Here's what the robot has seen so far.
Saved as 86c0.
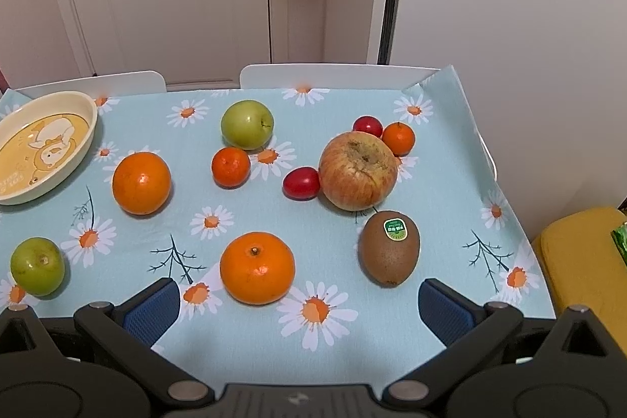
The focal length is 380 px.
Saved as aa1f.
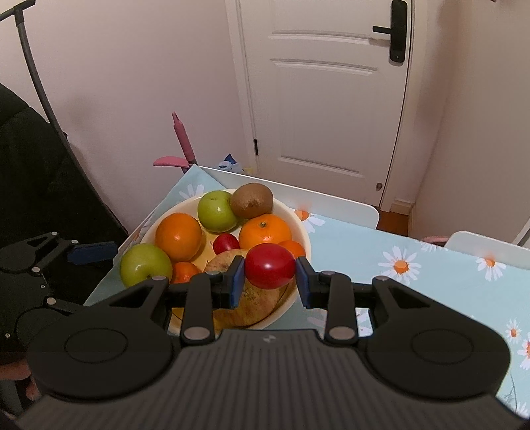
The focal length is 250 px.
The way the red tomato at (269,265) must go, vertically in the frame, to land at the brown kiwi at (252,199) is up.
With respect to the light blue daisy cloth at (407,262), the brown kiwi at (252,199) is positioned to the left in the frame.
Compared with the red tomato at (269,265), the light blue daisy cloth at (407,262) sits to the right in the photo.
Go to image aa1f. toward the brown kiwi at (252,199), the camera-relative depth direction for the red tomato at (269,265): farther
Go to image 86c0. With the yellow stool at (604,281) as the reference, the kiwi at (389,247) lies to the left in the picture.
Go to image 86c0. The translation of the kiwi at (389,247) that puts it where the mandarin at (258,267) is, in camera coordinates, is 10.1 cm to the left, 1.1 cm down and 1.9 cm back.
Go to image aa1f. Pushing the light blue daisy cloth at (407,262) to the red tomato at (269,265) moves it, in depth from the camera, closer
